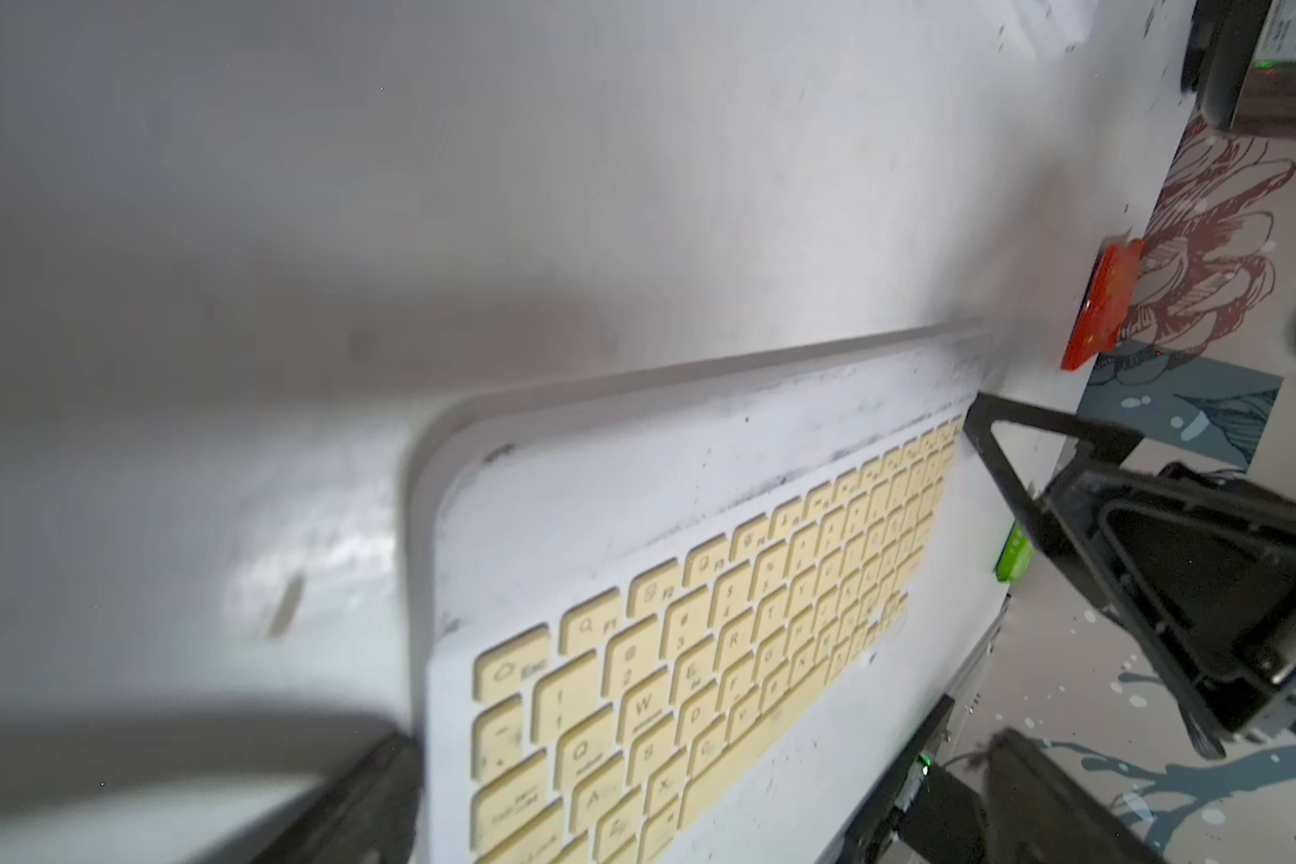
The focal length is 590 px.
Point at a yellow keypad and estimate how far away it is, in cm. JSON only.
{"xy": [628, 716], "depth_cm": 13.0}
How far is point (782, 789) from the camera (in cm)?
25.5
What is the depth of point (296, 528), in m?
0.072
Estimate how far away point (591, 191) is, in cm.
8.6
